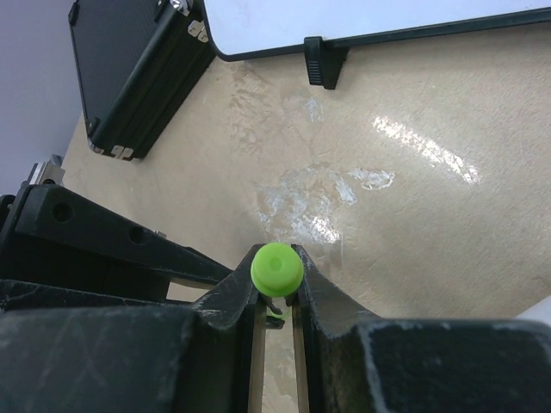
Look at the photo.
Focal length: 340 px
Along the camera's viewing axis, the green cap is 86 millimeters out.
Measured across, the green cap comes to 14 millimeters.
